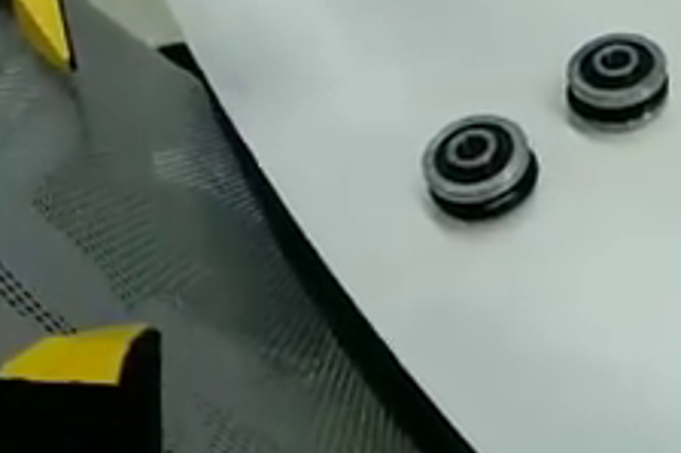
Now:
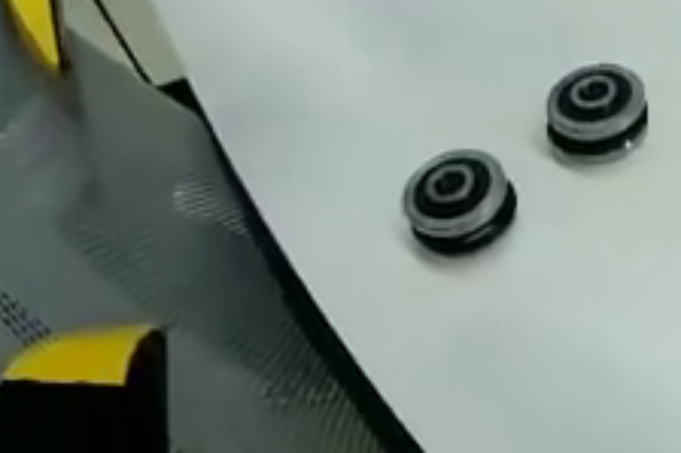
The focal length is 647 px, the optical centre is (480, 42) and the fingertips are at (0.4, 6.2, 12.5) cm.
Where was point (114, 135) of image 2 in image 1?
[108, 102]
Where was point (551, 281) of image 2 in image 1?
[569, 252]
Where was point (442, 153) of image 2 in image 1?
[462, 117]
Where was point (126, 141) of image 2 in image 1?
[122, 108]
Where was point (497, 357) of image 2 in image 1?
[520, 324]
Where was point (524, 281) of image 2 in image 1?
[543, 251]
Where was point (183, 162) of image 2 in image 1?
[180, 125]
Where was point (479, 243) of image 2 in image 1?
[500, 210]
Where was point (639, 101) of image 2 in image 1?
[661, 72]
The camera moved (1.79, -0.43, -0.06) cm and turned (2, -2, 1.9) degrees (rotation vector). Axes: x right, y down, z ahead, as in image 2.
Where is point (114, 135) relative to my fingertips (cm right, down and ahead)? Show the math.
Match in image 1: (108, 102)
Lens distortion: too large to triangulate
Depth by eye ≈ 29.6 cm
Right of the camera ≈ -19.1 cm
Down from the camera ≈ 4.9 cm
From the fingertips = (right, down, depth) - fingertips = (-19.1, 4.9, 29.6) - (0.4, 6.2, 12.5) = (-19.5, -1.3, 17.1) cm
Between the fingers? no
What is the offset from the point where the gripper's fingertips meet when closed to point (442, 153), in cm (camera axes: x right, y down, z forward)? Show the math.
Match in image 1: (462, 117)
Lens distortion: small
Without the rotation = (462, 117) rotated by (-2, 2, -1.9) degrees = (487, 140)
Disparity in x = 487 - 442 = 45 px
Pixels from centre = 487 - 480 = 7 px
Depth = (focal length · move right - pixels from centre · move ahead) / disparity = (647 · 1.79 - 7 · (-0.06)) / 45 = (1158.13 - (-0.42)) / 45 = 1158.55 / 45 = 25.7 cm
Right of the camera = (x - centre x) · depth / focal length = (442 - 480) · 25.7 / 647 = -1.5 cm
Down from the camera = (y - centre y) · depth / focal length = (153 - 42) · 25.7 / 647 = 4.4 cm
From the fingertips = (right, down, depth) - fingertips = (-1.5, 4.4, 25.7) - (0.4, 6.2, 12.5) = (-1.9, -1.8, 13.2) cm
Between the fingers? no
